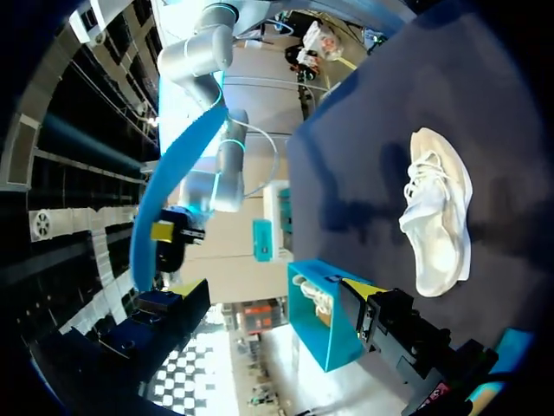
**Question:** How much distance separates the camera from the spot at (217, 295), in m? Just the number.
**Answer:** 2.42

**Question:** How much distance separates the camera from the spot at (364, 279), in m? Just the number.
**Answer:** 0.47

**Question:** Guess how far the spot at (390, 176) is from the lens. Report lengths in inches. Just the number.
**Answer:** 15

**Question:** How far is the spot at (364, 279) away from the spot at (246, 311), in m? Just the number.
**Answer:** 3.89

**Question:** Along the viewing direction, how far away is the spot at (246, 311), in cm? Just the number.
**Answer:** 366

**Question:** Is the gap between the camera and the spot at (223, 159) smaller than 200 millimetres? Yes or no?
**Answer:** No.

